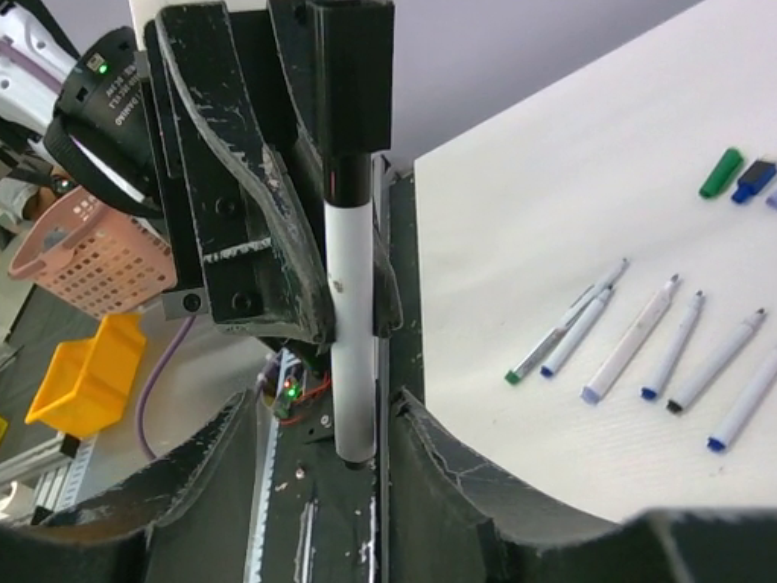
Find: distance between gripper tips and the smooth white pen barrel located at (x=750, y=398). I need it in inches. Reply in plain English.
Measured at the fingertips, my distance to the smooth white pen barrel located at (x=750, y=398) is 12.5 in.
